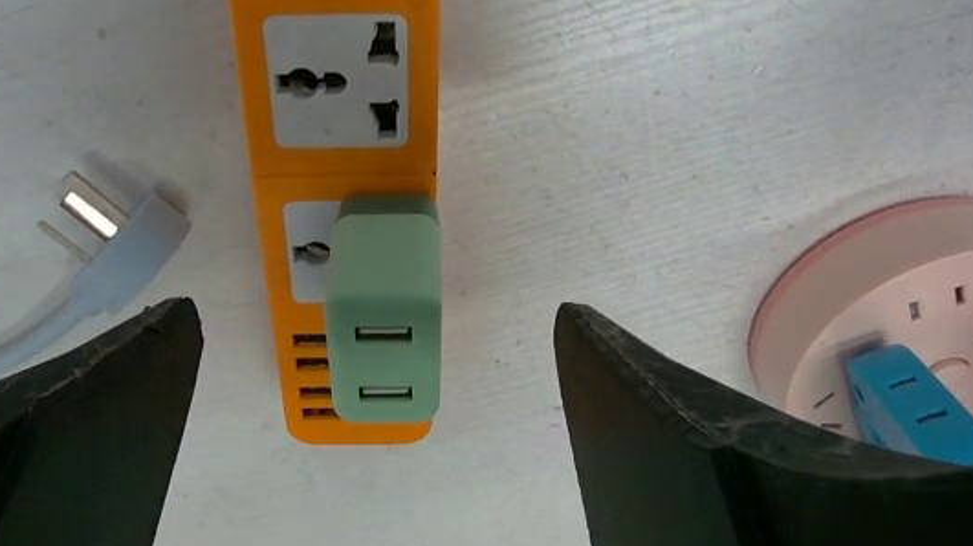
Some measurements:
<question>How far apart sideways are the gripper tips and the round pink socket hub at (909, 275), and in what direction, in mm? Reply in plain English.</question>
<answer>The horizontal offset in the image from the tool tip to the round pink socket hub at (909, 275) is 154 millimetres right.</answer>
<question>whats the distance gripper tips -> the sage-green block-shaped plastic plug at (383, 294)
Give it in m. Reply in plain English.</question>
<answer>The sage-green block-shaped plastic plug at (383, 294) sits 0.010 metres from the gripper's fingertips.</answer>
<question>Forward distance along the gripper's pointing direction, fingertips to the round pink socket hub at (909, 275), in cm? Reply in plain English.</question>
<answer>The fingertips would come level with the round pink socket hub at (909, 275) after a forward move of 4.3 centimetres.</answer>
